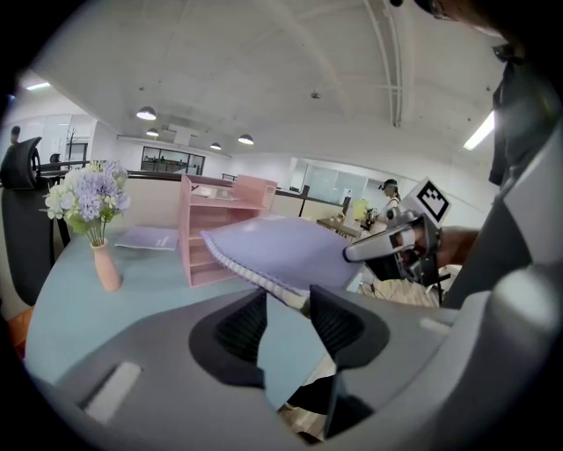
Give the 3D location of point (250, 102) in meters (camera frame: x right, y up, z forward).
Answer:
(-0.983, 3.676, 3.133)

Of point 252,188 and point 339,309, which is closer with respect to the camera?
point 339,309

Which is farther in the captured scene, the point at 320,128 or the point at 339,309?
the point at 320,128

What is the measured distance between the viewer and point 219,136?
527.5 centimetres

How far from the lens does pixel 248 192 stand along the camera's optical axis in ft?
1.640

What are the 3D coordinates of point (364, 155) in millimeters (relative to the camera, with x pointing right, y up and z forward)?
(2196, 1816, 2980)

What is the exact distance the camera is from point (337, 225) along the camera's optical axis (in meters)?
1.918

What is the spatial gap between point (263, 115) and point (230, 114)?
125.6cm

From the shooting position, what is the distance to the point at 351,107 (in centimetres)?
255.7

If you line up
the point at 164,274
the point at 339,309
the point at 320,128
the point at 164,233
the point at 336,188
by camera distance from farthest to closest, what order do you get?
the point at 336,188, the point at 320,128, the point at 164,233, the point at 164,274, the point at 339,309

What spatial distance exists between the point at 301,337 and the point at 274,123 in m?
5.573

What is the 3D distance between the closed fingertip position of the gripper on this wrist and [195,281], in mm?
358

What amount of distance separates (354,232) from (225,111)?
17.585ft

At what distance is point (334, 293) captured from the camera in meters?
0.089

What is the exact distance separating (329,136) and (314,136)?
0.478m

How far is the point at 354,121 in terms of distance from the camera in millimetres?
2882

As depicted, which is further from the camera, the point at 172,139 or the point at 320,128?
the point at 172,139

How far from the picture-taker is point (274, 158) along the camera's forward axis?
4.937m

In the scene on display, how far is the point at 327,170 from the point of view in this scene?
5046mm

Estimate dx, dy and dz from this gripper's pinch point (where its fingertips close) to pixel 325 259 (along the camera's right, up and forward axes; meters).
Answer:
(0.046, 0.007, 0.052)

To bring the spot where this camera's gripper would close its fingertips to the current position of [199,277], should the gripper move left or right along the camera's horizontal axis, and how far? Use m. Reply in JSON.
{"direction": "left", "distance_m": 0.260}

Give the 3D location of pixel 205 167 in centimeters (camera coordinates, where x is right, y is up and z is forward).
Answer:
(-379.7, 273.2, 569.1)

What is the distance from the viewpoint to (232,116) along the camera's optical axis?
3906 millimetres

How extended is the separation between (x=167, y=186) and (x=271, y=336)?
724 millimetres

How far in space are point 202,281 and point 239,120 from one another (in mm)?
5726

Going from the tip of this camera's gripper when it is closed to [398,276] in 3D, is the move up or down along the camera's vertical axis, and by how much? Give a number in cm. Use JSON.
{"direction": "down", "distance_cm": 4.0}

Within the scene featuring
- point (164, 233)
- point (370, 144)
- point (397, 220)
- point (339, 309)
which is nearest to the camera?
point (339, 309)
